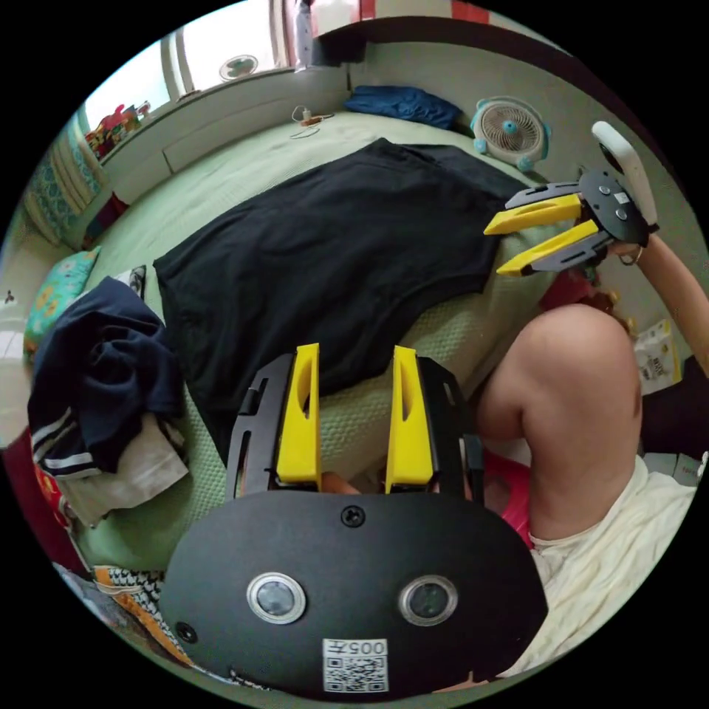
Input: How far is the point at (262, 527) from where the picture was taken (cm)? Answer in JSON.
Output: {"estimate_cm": 4.2}
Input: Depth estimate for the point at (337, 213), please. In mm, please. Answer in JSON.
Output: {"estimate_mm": 261}
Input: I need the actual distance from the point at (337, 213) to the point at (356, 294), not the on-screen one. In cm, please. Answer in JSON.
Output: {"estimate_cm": 15.2}
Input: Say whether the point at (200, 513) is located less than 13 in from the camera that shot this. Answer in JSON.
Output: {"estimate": true}
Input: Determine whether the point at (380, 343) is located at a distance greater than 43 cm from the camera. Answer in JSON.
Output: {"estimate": false}
